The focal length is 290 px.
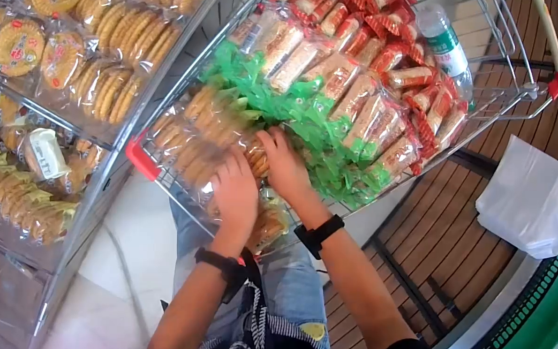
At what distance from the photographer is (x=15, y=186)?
14.53 inches

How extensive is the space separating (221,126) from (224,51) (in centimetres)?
13.2

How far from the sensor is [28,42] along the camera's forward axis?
256 millimetres

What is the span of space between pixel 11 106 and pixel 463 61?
0.82m

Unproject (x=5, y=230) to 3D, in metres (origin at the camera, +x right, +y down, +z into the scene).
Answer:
(-0.525, 0.128, 0.368)

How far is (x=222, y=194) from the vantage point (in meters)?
0.47

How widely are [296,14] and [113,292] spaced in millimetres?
1671

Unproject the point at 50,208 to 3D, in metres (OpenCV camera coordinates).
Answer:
(-0.408, 0.071, 0.400)

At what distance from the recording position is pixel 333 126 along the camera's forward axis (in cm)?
38.8

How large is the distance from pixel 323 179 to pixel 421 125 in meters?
0.22

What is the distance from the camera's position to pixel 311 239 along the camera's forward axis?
1.467 ft

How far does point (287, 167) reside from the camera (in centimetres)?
48.6

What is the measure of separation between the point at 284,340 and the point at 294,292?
0.12 m

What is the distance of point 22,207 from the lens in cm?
36.4

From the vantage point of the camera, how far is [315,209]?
1.481 feet

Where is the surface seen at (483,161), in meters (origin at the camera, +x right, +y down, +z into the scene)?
(1.014, -0.040, 1.150)

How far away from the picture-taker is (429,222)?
1.22 meters
